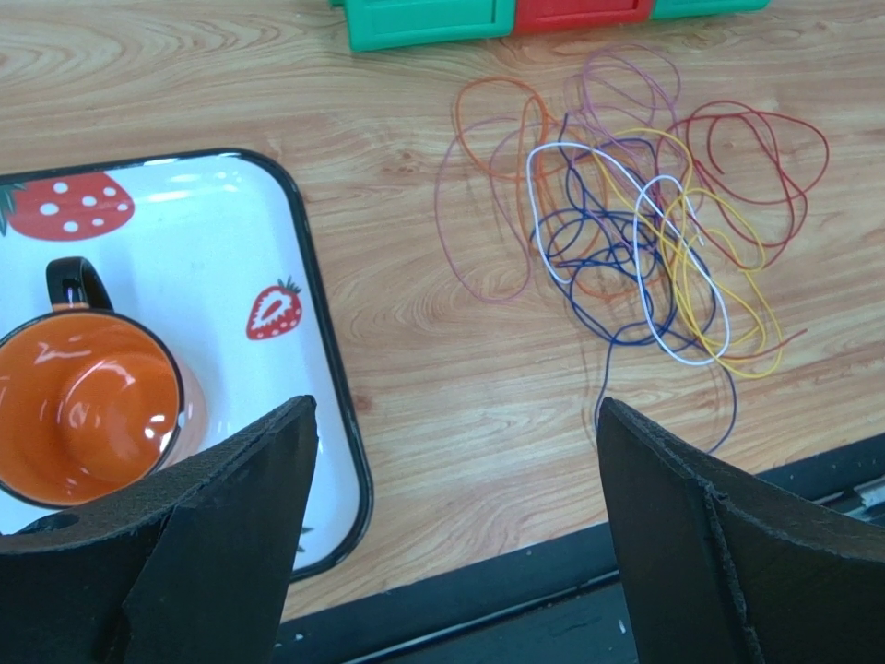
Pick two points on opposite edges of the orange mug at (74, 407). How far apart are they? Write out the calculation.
True size ≈ 8.8 cm
Edges: (14, 494), (134, 322)
Size in the image = √((134 - 14)² + (494 - 322)²) = 210 px
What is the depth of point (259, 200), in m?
0.38
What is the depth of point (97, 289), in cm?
31.4
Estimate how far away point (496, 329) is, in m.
0.41
